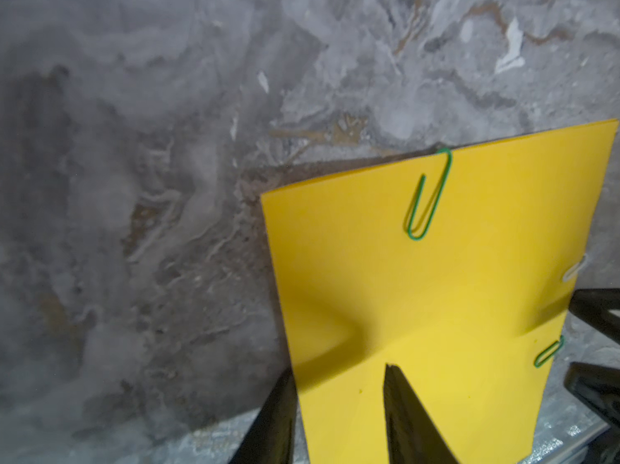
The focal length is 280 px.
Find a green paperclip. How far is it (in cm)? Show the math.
Position in the image: (548, 351)
Edge pixels: (534, 365), (564, 338)
Span in the image = √((564 − 534)² + (365 − 338)²) = 40 px
True span ≈ 2.4 cm
Depth = focal length × true span ÷ span in the image = 280 × 2.4 ÷ 40 = 16.8 cm
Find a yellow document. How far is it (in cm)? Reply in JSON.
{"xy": [448, 306], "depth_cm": 10.9}
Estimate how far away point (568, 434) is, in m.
0.22
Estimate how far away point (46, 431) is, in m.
0.07
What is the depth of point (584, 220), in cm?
12.9
